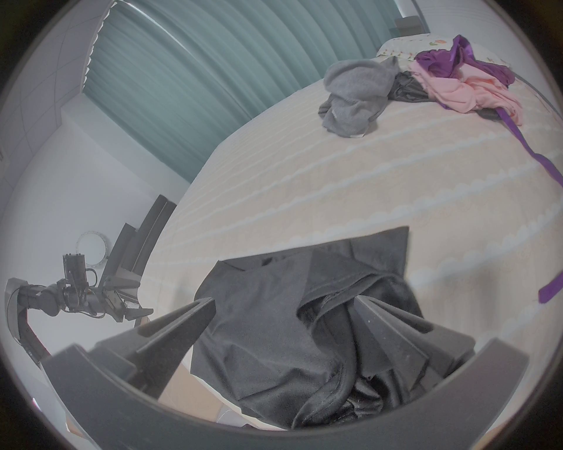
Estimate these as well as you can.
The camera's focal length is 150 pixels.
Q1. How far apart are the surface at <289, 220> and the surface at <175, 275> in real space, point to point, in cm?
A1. Straight line: 40.0 cm.

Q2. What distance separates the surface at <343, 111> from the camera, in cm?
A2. Maybe 22.6 cm.

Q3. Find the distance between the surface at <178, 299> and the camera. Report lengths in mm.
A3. Around 315 mm.

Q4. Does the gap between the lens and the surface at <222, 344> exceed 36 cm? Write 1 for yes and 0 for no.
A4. 0

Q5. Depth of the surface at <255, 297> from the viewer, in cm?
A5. Somewhere near 18.1 cm.

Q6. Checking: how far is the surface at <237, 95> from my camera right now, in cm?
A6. I'd say 114.7 cm.

